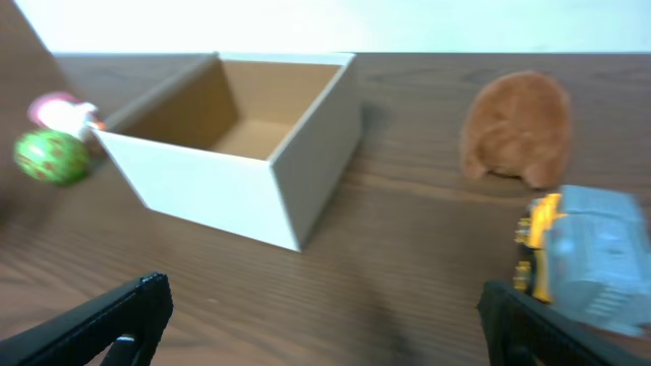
What distance separates the spot at pixel (524, 102) from the spot at pixel (209, 348)?
1) 228 mm 2) 324 mm
2)
quick q: the spot at pixel (275, 95) farther from cam than the spot at pixel (456, 279)?
1) No 2) Yes
2)
please estimate depth for the spot at pixel (209, 348)
1) 145 mm 2) 88 mm 3) 397 mm 4) 240 mm
4)
